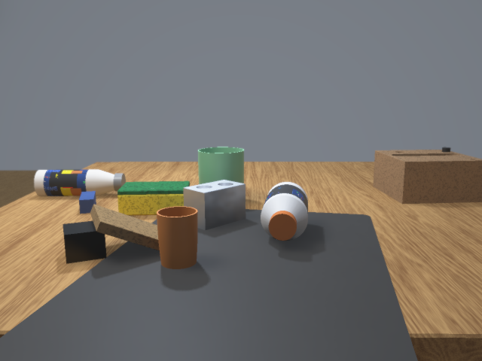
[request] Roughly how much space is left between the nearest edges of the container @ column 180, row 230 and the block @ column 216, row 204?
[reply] 86 mm
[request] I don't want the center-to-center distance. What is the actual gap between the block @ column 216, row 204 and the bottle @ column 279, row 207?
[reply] 30 mm
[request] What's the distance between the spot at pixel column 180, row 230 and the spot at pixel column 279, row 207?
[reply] 122 mm
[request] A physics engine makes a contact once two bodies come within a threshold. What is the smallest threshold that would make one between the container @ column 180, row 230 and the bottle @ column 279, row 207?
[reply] 79 mm
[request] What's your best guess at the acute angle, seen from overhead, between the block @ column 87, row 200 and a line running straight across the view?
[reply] 75°
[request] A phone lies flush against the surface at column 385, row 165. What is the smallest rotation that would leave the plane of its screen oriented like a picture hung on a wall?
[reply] 0°
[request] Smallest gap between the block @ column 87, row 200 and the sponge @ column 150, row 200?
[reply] 39 mm
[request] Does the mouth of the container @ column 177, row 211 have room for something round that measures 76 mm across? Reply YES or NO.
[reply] NO
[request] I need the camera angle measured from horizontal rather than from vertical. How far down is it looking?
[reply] 12°
